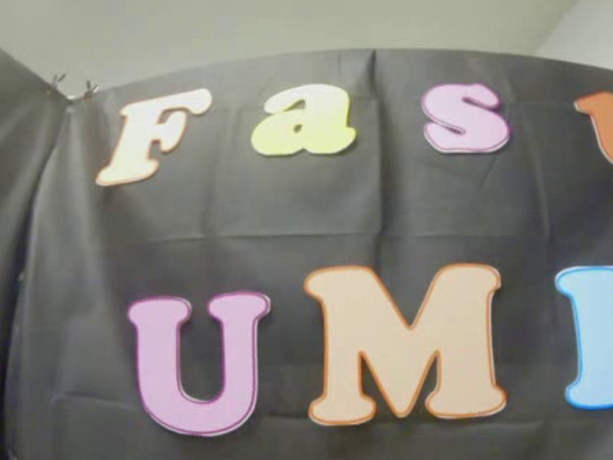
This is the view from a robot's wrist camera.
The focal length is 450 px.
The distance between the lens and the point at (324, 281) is 0.812 meters.
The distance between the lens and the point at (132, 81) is 1.187 meters.
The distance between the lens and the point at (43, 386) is 0.814 meters.
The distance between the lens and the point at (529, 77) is 0.970 meters.
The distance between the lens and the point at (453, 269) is 0.779 meters.
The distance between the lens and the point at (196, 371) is 0.780 meters.
